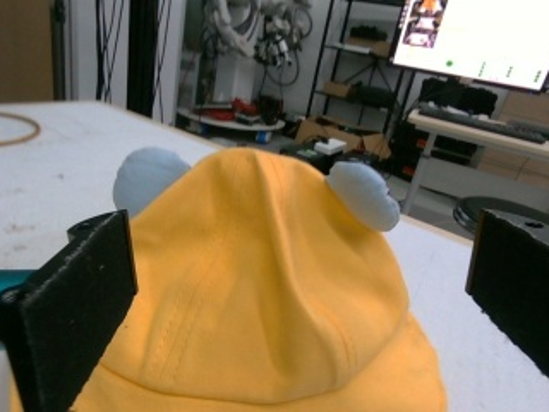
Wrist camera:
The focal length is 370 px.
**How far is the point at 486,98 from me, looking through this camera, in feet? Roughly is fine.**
7ft

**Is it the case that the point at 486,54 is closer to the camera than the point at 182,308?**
no

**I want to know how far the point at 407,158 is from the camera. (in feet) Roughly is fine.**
9ft

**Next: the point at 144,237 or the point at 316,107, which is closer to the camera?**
the point at 144,237

